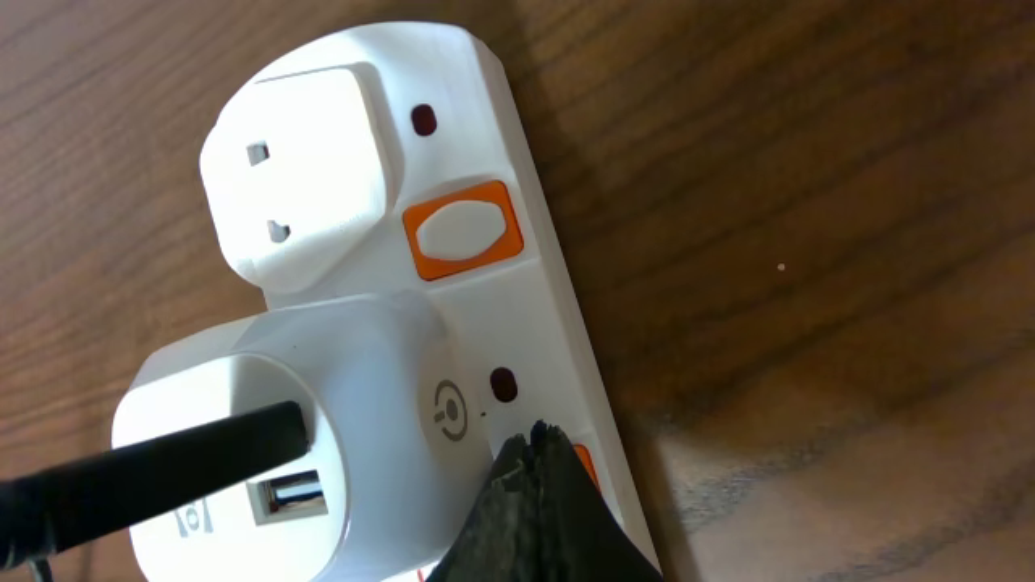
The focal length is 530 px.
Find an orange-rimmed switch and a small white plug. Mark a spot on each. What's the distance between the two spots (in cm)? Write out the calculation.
Orange-rimmed switch: at (461, 225), depth ~ 10.4 cm
Small white plug: at (293, 160), depth ~ 11.1 cm
Offset across the image ~ 3.9 cm
Depth offset = 11.1 - 10.4 = 0.7 cm
Total distance = sqrt(offset across the image**2 + depth offset**2) = sqrt(3.9**2 + 0.7**2) = 4.0 cm
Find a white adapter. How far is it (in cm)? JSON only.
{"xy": [418, 338], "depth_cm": 8.1}
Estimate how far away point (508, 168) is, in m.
0.105
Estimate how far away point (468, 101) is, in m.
0.105
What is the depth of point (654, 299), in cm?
11.3
